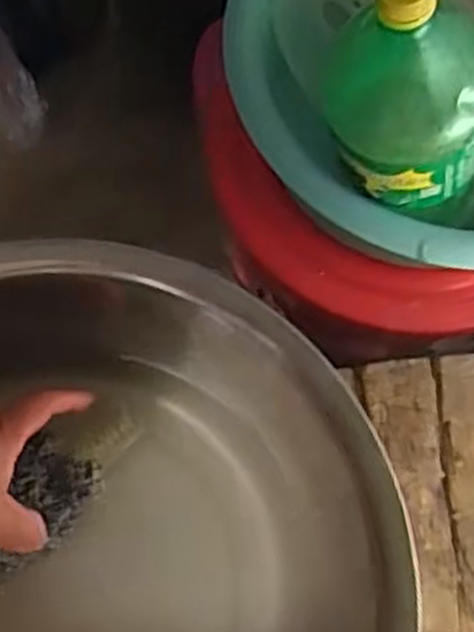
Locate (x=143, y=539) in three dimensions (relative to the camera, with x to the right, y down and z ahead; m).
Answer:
(-0.061, 0.144, 0.575)

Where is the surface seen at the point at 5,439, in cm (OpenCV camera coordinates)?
(-13.0, 6.9, 49.4)

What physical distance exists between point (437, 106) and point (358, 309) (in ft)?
0.908

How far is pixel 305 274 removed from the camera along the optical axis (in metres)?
0.777

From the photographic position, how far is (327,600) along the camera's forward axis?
51.6cm

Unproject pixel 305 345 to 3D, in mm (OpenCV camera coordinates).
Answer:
(39, 17, 514)

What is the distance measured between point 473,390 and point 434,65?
0.756 feet

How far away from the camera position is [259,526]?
0.557m

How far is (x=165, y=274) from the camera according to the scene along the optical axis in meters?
0.525

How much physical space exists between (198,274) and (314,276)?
26.7 cm

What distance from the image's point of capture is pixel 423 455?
0.602 metres

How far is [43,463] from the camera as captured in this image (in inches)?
20.73

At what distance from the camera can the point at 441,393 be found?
0.618 m

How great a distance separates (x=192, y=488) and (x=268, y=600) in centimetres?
8.4

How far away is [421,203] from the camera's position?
2.003ft

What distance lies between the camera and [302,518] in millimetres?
541

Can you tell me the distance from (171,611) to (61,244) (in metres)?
0.238
